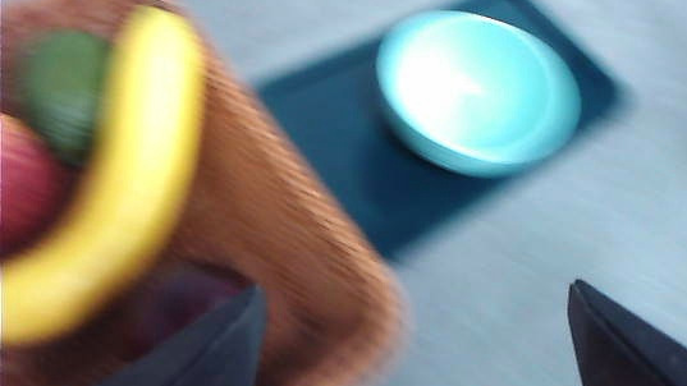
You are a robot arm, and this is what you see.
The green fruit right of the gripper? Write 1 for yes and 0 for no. 0
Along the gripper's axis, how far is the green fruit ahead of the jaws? 0.198 metres
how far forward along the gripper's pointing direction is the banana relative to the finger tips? 0.169 metres
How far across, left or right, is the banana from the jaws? 0.151 metres left
